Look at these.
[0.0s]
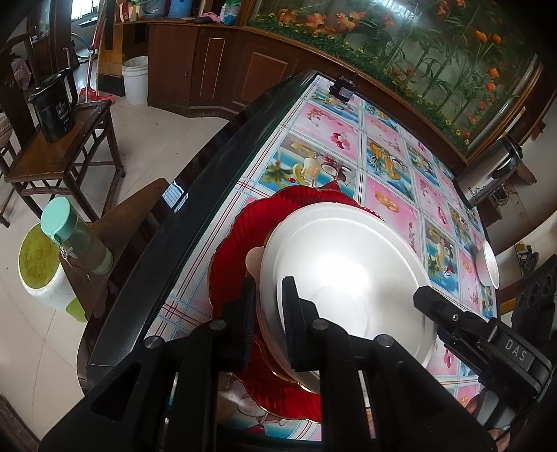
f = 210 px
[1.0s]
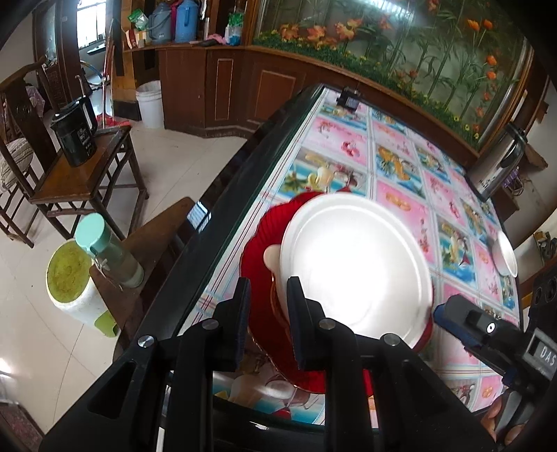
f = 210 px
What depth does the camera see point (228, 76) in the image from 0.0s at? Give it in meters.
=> roughly 1.172 m
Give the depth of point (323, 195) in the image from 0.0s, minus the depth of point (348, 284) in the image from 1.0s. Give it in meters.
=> 0.032 m
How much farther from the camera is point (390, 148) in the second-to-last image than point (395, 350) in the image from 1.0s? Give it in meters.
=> 0.355 m
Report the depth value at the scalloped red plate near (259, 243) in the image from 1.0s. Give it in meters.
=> roughly 0.173 m
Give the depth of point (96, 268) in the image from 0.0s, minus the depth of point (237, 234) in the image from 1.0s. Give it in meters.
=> 0.091 m
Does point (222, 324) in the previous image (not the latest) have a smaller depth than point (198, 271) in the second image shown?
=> yes
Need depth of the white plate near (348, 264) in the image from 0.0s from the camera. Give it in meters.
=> roughly 0.170 m
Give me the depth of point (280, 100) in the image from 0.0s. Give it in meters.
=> roughly 0.361 m
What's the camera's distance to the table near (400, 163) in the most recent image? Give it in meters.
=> roughly 0.391 m
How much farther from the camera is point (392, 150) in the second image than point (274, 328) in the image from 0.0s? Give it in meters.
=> 0.315 m
